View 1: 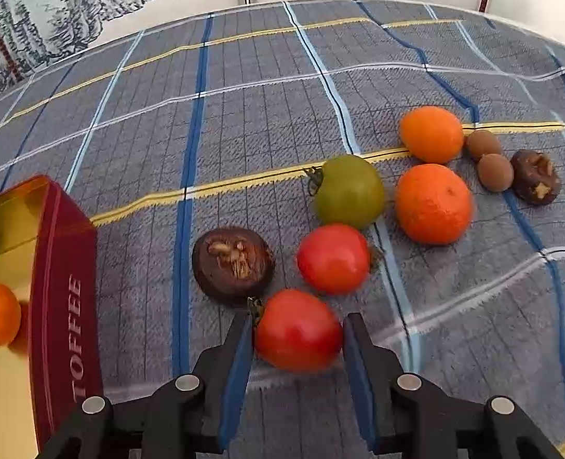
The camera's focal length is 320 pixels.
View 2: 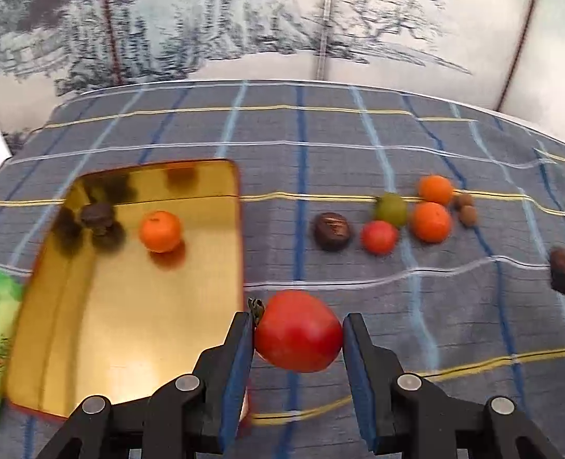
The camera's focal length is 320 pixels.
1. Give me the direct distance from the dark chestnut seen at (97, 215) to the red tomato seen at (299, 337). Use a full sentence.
The Euclidean distance from the dark chestnut seen at (97, 215) to the red tomato seen at (299, 337) measures 0.252 metres.
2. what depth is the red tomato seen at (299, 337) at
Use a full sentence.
Relative to the camera, the red tomato seen at (299, 337) sits at a depth of 0.108 metres.
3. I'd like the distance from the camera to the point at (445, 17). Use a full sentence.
From the lens, the point at (445, 17) is about 0.546 metres away.
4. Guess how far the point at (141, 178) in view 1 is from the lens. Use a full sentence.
The depth of the point at (141, 178) in view 1 is 0.195 metres.
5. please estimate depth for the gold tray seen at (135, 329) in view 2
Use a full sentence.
Relative to the camera, the gold tray seen at (135, 329) in view 2 sits at a depth of 0.228 metres.
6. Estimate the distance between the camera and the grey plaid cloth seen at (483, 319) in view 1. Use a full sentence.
Looking through the camera, the grey plaid cloth seen at (483, 319) in view 1 is about 0.127 metres away.
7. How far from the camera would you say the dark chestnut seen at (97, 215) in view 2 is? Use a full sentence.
Relative to the camera, the dark chestnut seen at (97, 215) in view 2 sits at a depth of 0.272 metres.
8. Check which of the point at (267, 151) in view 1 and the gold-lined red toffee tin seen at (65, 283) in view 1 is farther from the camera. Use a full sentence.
Depth comparison of the point at (267, 151) in view 1 and the gold-lined red toffee tin seen at (65, 283) in view 1: the farther is the point at (267, 151) in view 1.
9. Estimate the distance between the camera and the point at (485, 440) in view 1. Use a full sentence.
The depth at the point at (485, 440) in view 1 is 0.053 metres.
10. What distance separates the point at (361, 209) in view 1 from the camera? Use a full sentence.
Looking through the camera, the point at (361, 209) in view 1 is about 0.140 metres away.
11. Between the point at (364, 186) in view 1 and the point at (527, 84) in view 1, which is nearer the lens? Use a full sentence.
Comparing the point at (527, 84) in view 1 with the point at (364, 186) in view 1, the nearer to the camera is the point at (364, 186) in view 1.
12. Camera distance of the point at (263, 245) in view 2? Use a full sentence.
The distance between the lens and the point at (263, 245) in view 2 is 0.292 metres.
